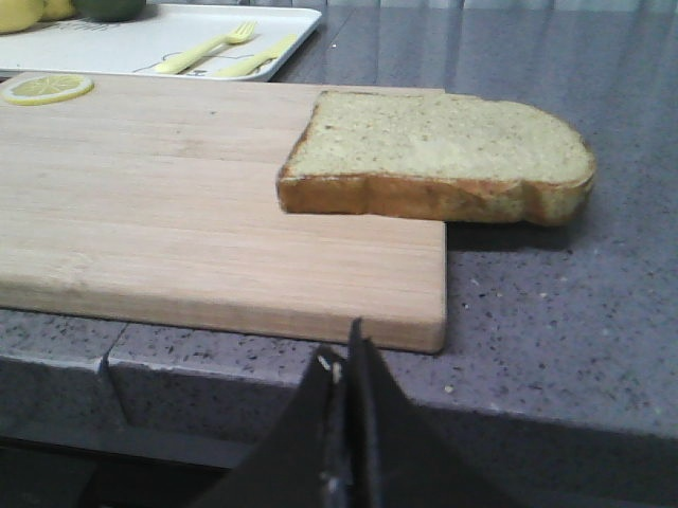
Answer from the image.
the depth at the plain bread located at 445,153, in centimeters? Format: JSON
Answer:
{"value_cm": 24.5}
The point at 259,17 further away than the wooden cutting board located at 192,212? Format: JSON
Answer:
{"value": true}
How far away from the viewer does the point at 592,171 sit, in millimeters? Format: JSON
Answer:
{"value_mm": 235}
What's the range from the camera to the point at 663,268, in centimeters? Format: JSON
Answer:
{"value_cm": 22.7}
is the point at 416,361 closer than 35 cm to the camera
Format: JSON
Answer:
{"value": true}
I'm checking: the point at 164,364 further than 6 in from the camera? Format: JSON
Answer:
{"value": true}
